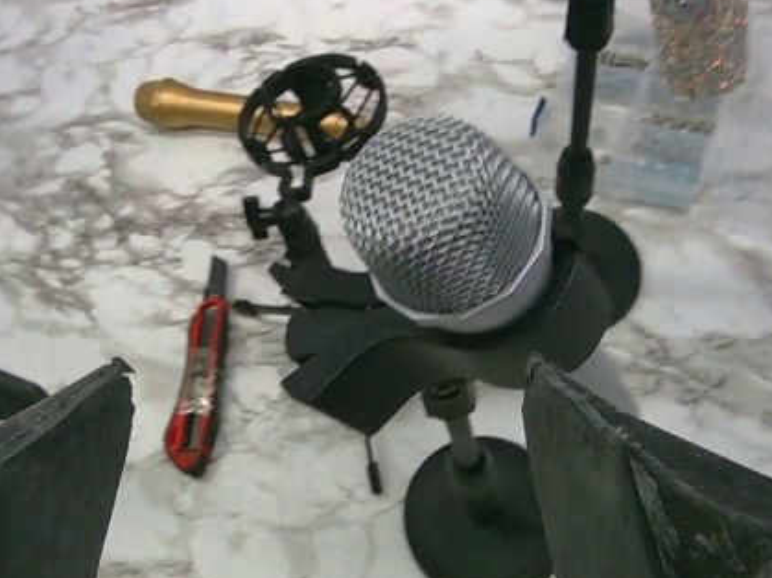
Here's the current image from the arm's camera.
To center on the glitter microphone located at [708, 32], the arm must translate right.
Moving straight along its axis, the tool tip reaches the level of the glitter microphone located at [708, 32] after two hundred two millimetres.
